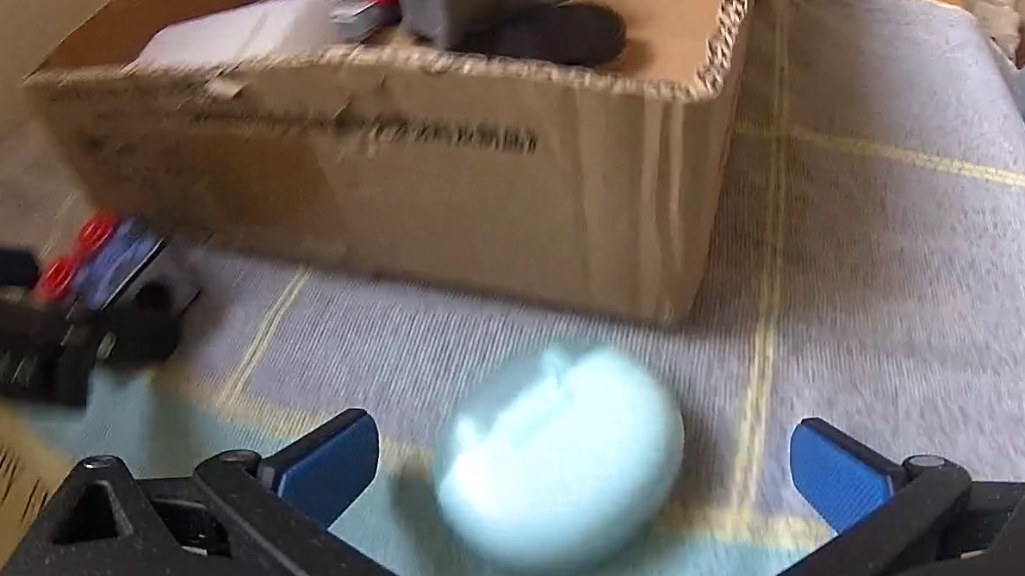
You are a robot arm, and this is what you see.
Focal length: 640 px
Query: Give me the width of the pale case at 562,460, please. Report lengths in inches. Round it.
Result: Approximately 2 in
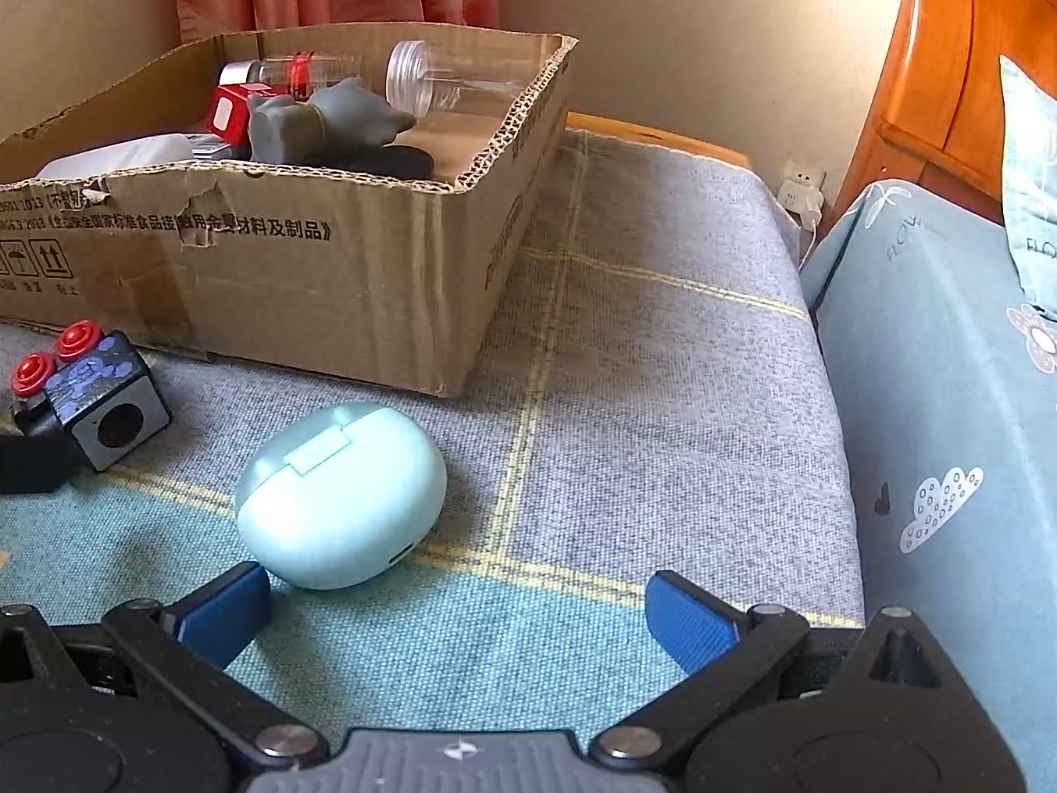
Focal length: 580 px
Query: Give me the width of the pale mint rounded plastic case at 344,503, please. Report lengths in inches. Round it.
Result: Approximately 2 in
